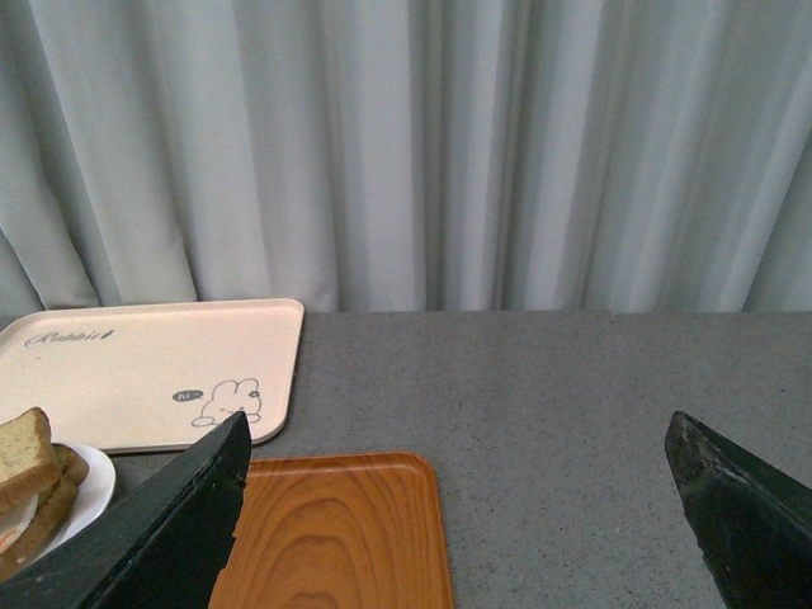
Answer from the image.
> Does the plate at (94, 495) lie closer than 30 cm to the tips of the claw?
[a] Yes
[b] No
b
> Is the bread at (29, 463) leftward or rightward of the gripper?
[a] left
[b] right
a
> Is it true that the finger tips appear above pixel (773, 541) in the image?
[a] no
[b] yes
b
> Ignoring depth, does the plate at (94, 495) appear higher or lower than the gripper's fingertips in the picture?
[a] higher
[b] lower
b
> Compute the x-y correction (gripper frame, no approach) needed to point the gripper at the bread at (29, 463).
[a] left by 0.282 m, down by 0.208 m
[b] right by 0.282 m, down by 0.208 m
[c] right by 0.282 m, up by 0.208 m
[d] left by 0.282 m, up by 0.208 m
a
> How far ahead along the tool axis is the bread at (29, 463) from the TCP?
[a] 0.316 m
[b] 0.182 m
b
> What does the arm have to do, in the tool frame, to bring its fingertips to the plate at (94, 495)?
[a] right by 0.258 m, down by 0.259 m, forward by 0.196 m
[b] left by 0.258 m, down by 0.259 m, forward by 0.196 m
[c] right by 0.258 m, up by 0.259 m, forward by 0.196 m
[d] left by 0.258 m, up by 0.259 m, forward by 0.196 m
b
